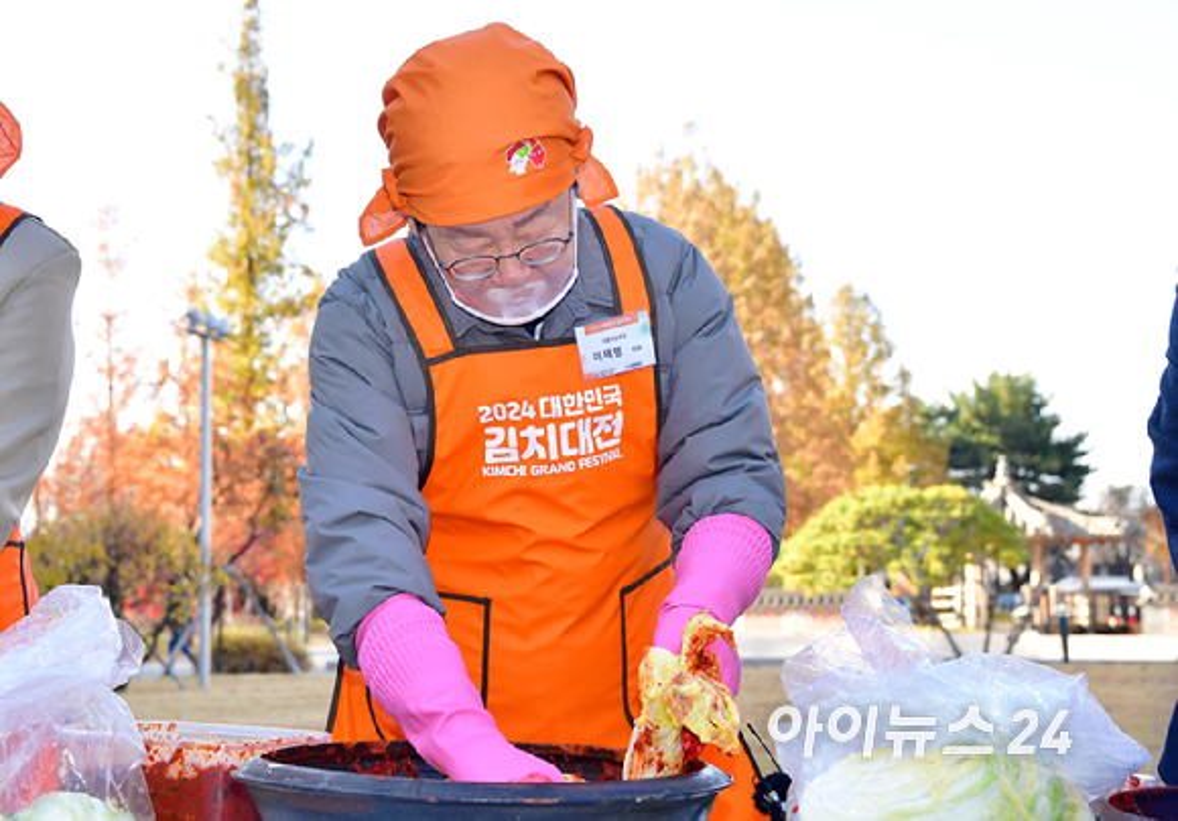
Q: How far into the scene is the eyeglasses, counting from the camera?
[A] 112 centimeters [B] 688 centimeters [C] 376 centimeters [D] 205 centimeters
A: [D]
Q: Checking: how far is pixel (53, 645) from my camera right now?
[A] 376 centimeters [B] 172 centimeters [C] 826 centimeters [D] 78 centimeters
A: [B]
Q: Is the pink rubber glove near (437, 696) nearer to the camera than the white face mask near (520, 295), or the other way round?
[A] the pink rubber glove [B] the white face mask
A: [A]
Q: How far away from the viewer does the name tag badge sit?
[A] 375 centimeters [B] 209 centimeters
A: [B]
